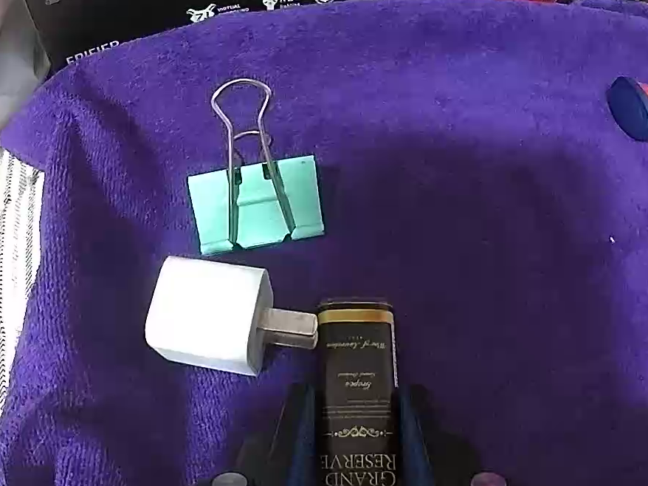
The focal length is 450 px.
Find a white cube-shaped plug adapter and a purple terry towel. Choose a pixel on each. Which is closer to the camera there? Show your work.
White cube-shaped plug adapter: pixel (205, 317), depth: about 10.9 cm
Purple terry towel: pixel (511, 228), depth: about 16.0 cm
Depths: 10.9 < 16.0
Closer: white cube-shaped plug adapter
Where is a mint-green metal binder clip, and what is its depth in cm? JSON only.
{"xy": [257, 206], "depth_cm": 14.0}
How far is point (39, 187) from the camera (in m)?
0.16
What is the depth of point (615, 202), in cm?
17.1
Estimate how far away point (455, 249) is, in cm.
15.4
